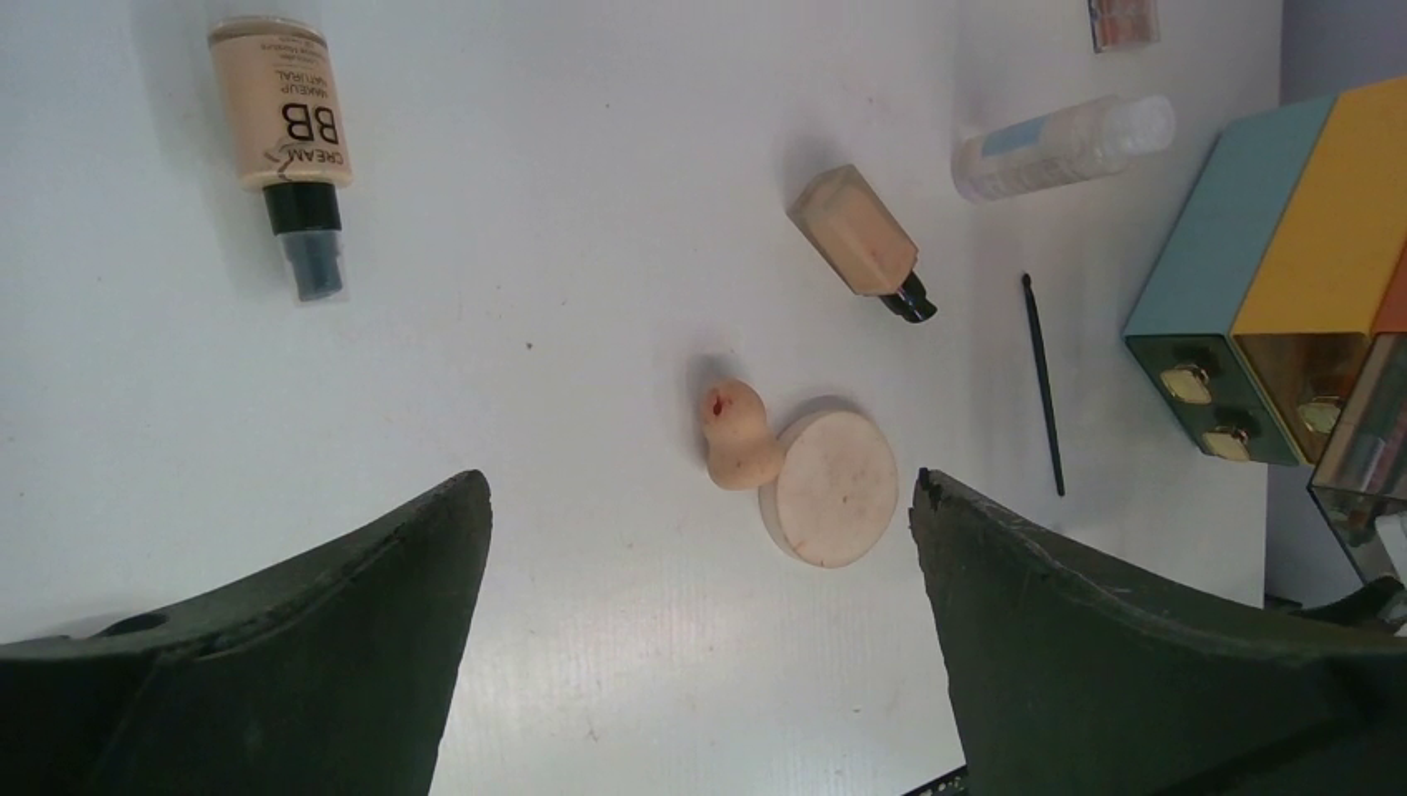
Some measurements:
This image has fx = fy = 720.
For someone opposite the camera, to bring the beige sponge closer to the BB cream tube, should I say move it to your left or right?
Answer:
right
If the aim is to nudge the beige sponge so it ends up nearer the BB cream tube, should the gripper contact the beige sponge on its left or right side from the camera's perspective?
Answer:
right
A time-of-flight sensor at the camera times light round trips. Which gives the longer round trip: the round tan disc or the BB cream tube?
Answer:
the round tan disc
